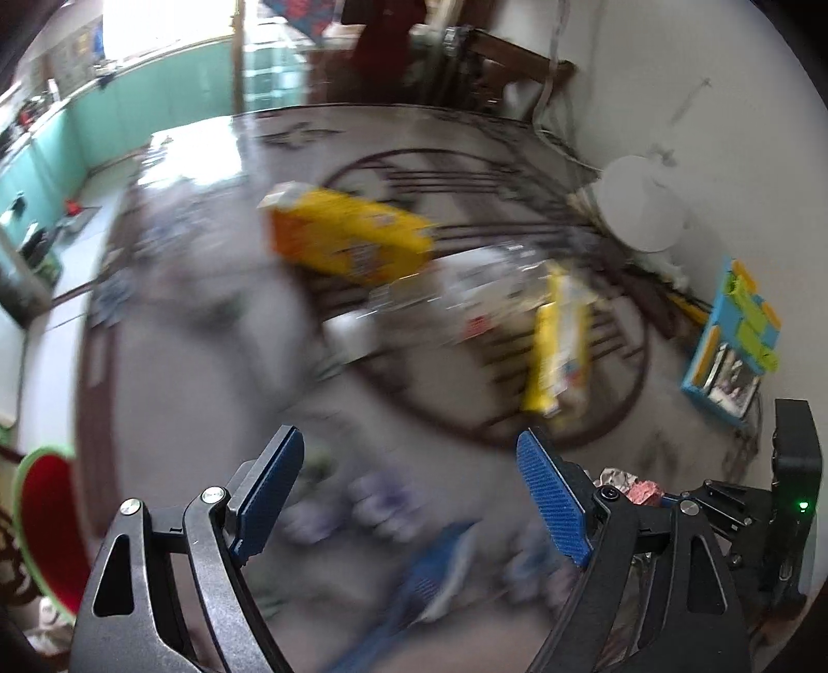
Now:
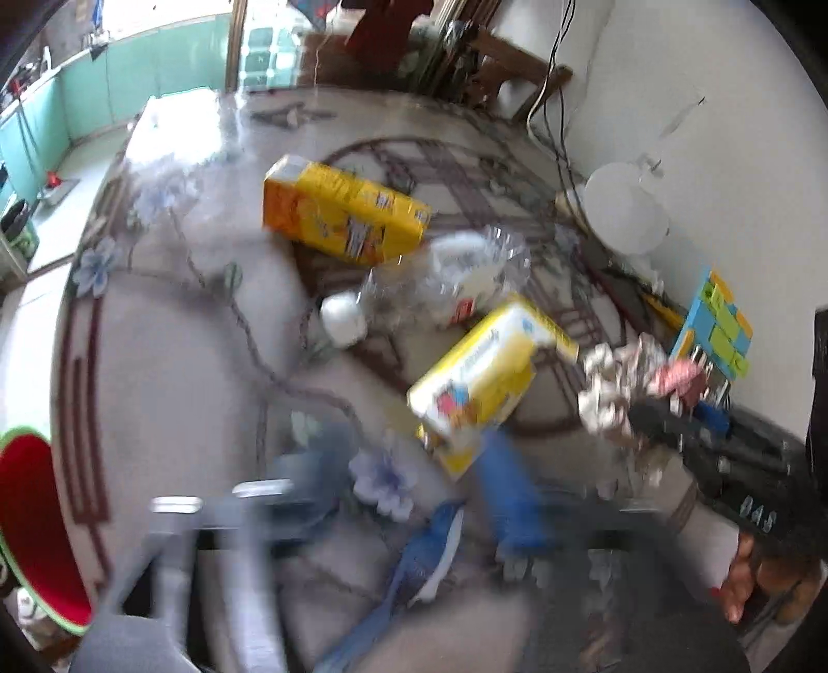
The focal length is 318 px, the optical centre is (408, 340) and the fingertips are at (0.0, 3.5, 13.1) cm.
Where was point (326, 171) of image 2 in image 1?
[325, 195]
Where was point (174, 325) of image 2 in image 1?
[184, 353]
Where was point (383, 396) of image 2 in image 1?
[390, 416]
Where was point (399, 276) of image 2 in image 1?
[405, 295]
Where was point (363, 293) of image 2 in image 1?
[369, 313]
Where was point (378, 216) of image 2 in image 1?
[380, 237]
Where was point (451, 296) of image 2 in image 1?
[461, 313]
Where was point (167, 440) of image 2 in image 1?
[177, 463]
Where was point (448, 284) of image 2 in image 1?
[457, 301]
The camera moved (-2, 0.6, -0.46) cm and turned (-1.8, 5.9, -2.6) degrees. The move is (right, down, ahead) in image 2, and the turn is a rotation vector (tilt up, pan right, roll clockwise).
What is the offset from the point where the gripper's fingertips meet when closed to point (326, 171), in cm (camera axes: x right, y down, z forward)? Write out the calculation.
Same point in image 1: (325, 195)
Lens distortion: noticeable, but triangulation still works here
With the camera's turn undone = (325, 195) rotated by (1.8, -5.9, 2.6) degrees = (295, 173)
Disparity in x = 295 - 326 = -31 px
Pixels from centre = 295 - 408 = -113 px
Depth = (focal length * move right - pixels from centre * move ahead) / disparity = (318 * (-2) - (-113) * (-0.46)) / (-31) = (-636 - 51.98) / (-31) = -687.98 / (-31) = 22.2 cm
Right of the camera ~ -6.5 cm
Down from the camera ~ -13.4 cm
Offset = (right, down, depth) - fingertips = (-6.5, -13.4, 22.2) - (0.0, 3.5, 13.1) = (-6.5, -16.9, 9.1) cm
Is that point where the fingertips would close? no
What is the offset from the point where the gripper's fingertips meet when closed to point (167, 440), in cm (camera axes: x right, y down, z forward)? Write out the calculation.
Same point in image 1: (177, 463)
Lens distortion: too large to triangulate
Estimated depth ~ 15.4 cm
Right of the camera ~ -15.5 cm
Down from the camera ~ 6.5 cm
Offset = (right, down, depth) - fingertips = (-15.5, 6.5, 15.4) - (0.0, 3.5, 13.1) = (-15.5, 3.0, 2.3) cm
Is that point where the fingertips would close? no
